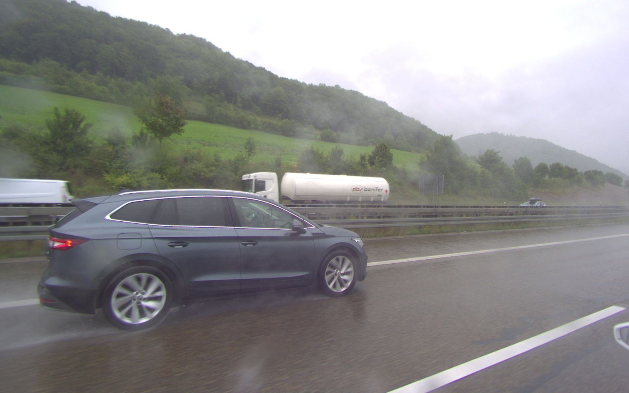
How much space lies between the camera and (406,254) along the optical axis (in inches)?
337

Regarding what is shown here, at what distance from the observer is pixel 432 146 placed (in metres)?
55.1

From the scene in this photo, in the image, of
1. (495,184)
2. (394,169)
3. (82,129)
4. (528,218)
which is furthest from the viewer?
(495,184)

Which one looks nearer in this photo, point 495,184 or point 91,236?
point 91,236

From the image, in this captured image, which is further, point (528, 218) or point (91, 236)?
point (528, 218)

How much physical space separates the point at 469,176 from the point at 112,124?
54.9m

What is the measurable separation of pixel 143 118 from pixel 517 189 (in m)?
65.4

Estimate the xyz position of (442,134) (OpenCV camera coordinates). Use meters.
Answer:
(22.91, -11.34, 58.84)

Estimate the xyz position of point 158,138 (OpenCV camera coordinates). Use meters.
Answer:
(-17.73, -6.52, 36.16)

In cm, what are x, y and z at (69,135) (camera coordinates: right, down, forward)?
(-2218, -551, 2895)

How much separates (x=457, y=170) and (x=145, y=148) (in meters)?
47.8

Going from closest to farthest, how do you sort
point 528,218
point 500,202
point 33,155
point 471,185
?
point 528,218 → point 500,202 → point 33,155 → point 471,185

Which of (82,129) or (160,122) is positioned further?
(160,122)

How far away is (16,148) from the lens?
2595 centimetres

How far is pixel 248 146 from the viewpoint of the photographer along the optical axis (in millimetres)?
41272

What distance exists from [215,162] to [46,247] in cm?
3244

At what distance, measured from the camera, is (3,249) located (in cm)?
309

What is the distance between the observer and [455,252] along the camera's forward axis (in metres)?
9.28

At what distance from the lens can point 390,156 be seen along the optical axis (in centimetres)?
5166

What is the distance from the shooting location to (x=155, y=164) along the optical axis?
101 ft

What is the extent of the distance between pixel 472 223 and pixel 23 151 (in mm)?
32829

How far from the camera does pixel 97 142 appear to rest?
30916 mm

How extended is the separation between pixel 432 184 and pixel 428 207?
3340cm
